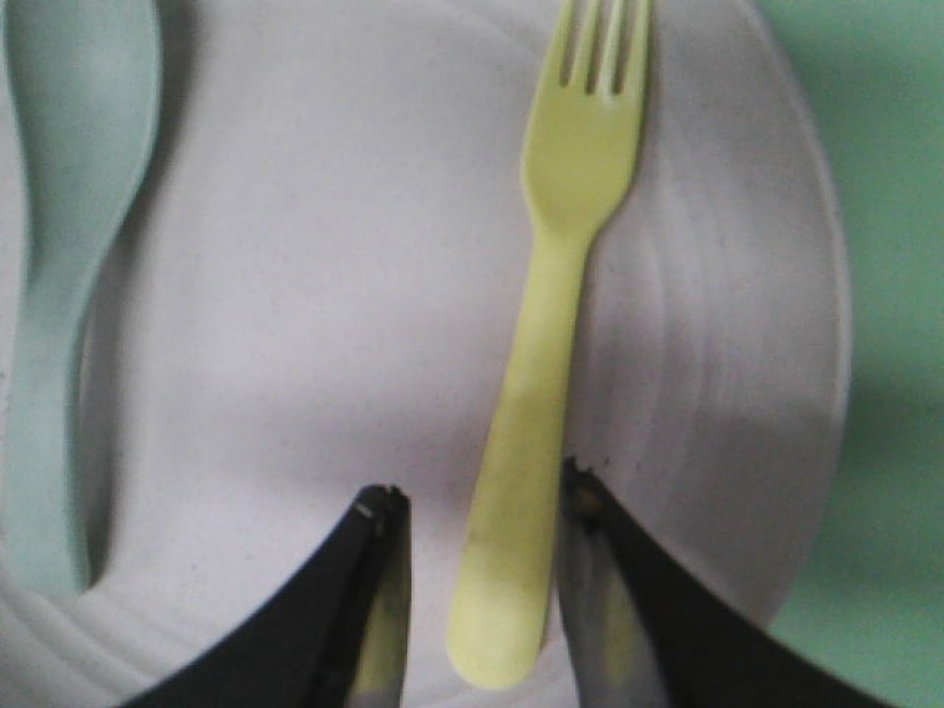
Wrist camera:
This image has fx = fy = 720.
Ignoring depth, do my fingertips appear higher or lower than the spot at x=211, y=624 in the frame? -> higher
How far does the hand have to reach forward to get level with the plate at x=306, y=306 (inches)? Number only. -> 2.7
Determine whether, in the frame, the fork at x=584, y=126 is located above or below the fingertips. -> above
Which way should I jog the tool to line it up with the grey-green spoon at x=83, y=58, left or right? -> left
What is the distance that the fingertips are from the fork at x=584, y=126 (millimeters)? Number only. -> 95
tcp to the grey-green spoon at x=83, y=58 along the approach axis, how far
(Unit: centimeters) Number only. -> 8.4
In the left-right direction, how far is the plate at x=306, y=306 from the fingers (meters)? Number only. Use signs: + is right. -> -0.042
